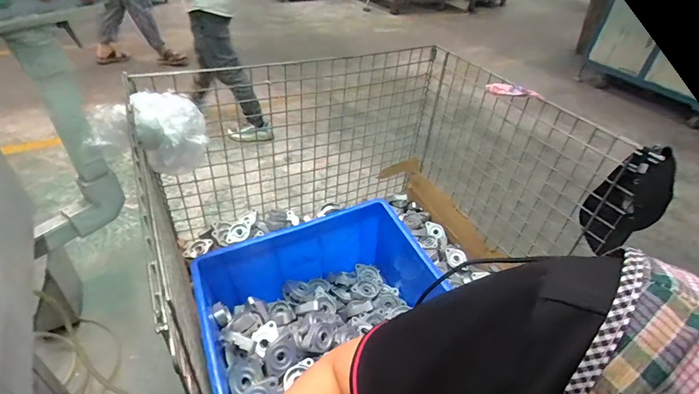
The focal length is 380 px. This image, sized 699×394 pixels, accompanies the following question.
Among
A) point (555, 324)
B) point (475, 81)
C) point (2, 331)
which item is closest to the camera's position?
point (555, 324)

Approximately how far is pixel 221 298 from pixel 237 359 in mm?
315

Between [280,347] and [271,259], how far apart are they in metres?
0.287

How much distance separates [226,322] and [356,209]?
0.444 meters

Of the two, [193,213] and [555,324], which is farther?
[193,213]

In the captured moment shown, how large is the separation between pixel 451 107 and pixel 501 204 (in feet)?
1.259

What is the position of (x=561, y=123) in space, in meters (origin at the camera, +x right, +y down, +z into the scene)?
(0.578, -0.200, 1.030)

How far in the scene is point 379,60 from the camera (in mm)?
1234

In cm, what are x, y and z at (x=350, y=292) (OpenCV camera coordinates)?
(0.3, 28.2, 112.0)

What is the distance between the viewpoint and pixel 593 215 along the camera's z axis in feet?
3.404

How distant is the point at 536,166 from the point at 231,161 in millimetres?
943

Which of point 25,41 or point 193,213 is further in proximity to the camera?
point 193,213

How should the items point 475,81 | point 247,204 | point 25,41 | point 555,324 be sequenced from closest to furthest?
point 555,324 → point 25,41 → point 475,81 → point 247,204

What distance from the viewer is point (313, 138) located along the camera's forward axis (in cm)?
129.5

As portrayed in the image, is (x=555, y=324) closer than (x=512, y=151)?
Yes

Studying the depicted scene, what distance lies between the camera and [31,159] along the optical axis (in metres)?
1.977

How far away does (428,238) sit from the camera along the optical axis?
1484 millimetres

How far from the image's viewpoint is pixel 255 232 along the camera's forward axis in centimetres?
132.2

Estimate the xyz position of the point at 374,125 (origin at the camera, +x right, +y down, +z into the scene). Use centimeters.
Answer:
(9.5, -26.8, 142.0)

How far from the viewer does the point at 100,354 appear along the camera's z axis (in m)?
1.178

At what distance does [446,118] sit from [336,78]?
1.539 ft

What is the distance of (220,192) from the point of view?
4.115ft

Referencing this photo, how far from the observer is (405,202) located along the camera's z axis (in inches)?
63.79
